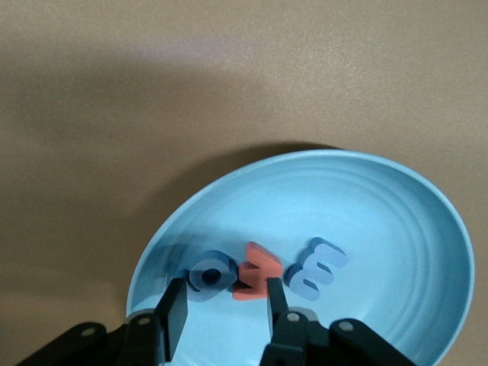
The approach-axis offset between the TCP and the matte blue plate near <396, 228> is fifteen millimetres.
To point right at the matte blue plate near <396, 228>, the image-frame shift for the gripper is up.
